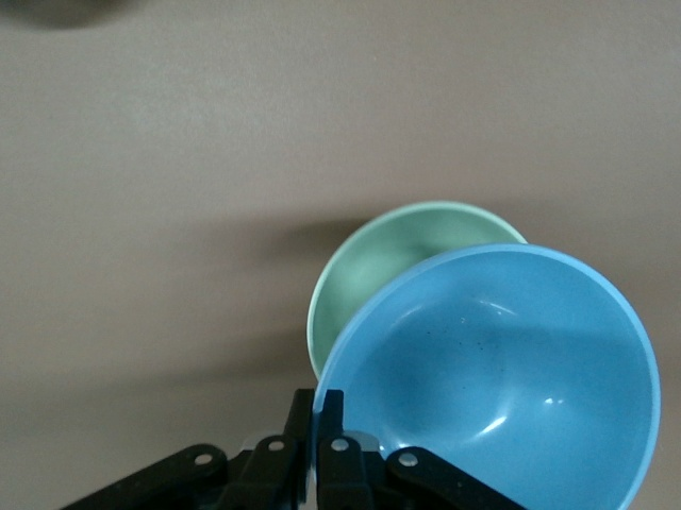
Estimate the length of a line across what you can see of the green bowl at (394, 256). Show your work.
Actual size ≈ 11.3 cm
Edge pixels: (307, 324), (482, 209)
Size in pixels = √((482 − 307)² + (324 − 209)²) = 209 px
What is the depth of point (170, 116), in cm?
23.1
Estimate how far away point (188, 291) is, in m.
0.255
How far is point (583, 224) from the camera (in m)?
0.278
